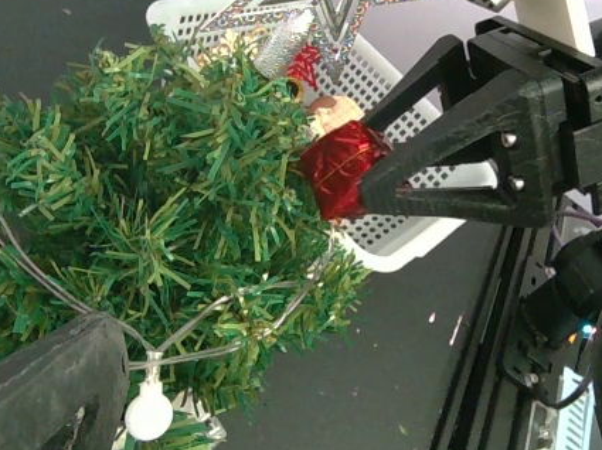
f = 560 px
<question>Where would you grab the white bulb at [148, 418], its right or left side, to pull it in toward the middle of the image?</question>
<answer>right</answer>
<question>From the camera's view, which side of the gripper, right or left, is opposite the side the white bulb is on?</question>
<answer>right</answer>
